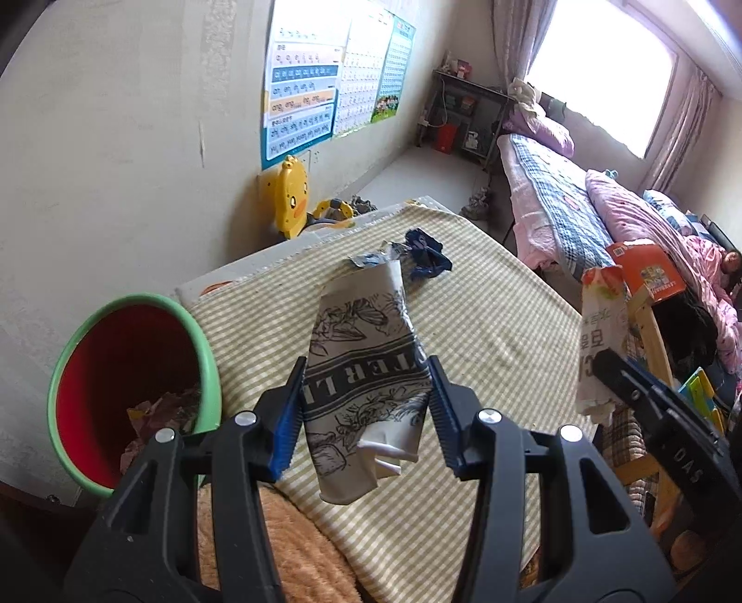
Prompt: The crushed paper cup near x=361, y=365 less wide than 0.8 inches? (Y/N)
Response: N

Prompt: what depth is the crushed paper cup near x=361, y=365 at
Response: 9.6 centimeters

